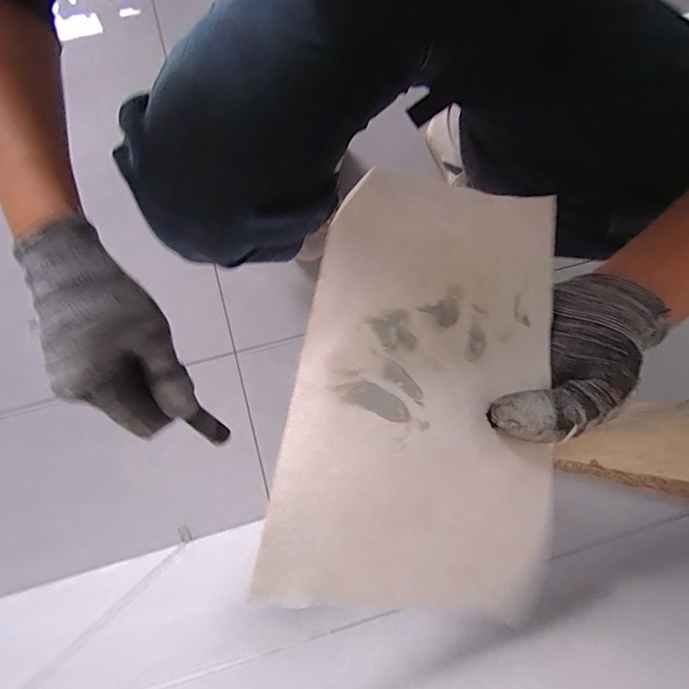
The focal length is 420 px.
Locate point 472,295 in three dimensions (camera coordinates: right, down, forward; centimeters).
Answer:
(7.0, -2.7, 22.8)

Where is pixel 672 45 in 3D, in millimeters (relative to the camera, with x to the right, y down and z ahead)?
(297, -271, 379)

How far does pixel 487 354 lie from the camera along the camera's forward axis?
216 mm

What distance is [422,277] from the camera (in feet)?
0.735

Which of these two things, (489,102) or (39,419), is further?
(39,419)

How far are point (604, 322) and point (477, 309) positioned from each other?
60 mm

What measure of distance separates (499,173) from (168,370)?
1.674ft

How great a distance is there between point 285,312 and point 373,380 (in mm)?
513

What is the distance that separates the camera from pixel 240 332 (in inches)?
26.80

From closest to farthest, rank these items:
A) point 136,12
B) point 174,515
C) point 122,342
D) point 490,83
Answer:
point 122,342 < point 490,83 < point 174,515 < point 136,12

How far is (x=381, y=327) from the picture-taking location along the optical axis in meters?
0.206

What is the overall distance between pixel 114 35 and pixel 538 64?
79.1 centimetres

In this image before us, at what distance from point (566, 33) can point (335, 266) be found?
42.5 cm

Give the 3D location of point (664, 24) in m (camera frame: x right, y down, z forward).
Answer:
(0.289, -0.289, 0.378)

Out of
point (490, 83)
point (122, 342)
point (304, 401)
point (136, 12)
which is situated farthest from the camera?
point (136, 12)

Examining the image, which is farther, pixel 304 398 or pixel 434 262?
pixel 434 262

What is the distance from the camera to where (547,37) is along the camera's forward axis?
0.441 meters

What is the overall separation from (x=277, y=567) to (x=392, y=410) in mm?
80

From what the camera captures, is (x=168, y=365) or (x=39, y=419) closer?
(x=168, y=365)

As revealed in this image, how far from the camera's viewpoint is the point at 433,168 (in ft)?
2.427

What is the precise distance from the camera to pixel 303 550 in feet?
0.546

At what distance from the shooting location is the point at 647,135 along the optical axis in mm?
415

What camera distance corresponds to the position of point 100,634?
1.212ft
